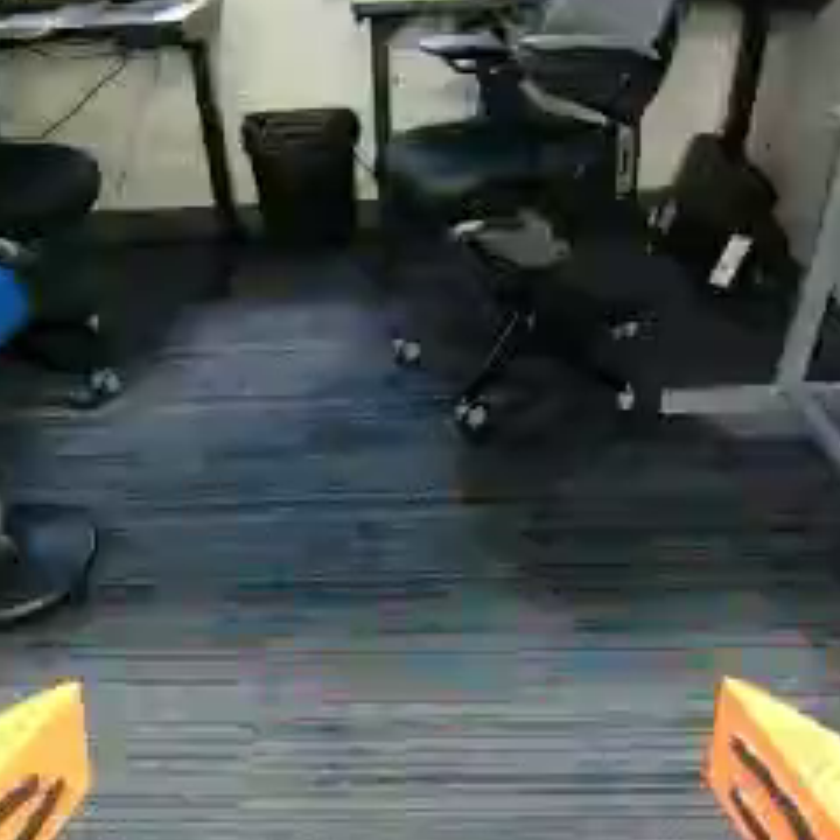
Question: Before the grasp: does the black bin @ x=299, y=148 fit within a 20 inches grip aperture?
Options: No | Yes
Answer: Yes

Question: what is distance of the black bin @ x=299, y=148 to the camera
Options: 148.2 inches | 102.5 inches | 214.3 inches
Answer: 102.5 inches

